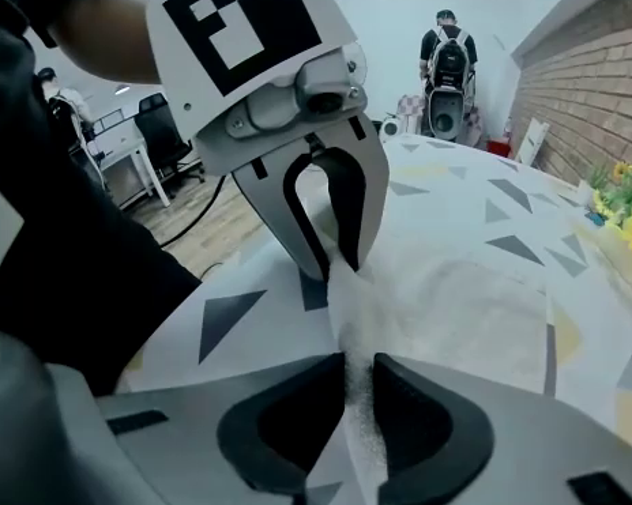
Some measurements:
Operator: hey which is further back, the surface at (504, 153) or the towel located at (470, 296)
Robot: The surface at (504, 153).
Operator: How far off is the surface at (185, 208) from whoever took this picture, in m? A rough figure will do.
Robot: 2.06 m.
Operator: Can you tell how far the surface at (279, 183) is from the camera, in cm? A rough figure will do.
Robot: 13 cm.
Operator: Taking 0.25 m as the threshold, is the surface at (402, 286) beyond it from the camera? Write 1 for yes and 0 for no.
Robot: 0
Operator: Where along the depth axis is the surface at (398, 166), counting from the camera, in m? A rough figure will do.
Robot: 0.35 m.
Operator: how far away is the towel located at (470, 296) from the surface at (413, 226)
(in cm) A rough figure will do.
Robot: 11 cm.
